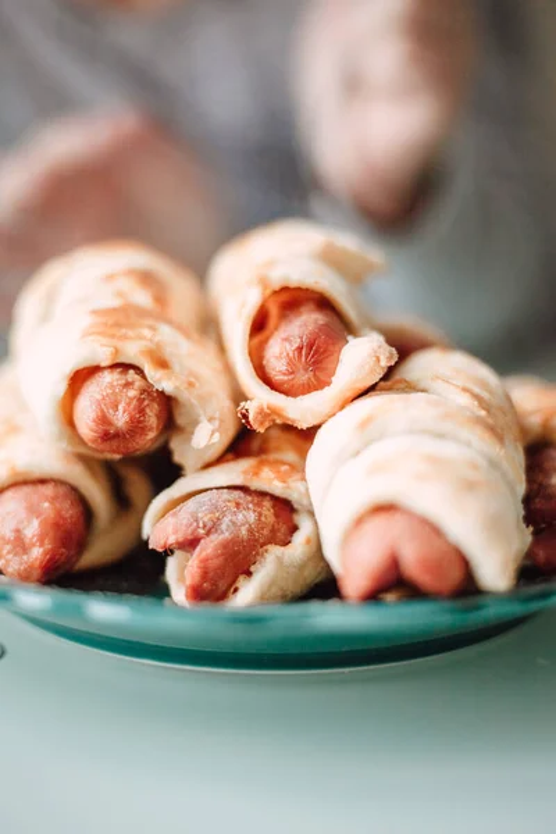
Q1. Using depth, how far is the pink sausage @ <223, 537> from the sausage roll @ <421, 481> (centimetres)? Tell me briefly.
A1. About 5.1 cm, straight-line.

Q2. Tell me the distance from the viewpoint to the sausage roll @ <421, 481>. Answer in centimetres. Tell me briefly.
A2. 29.6 cm, roughly.

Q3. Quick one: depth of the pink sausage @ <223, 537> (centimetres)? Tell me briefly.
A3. 32.3 cm, roughly.

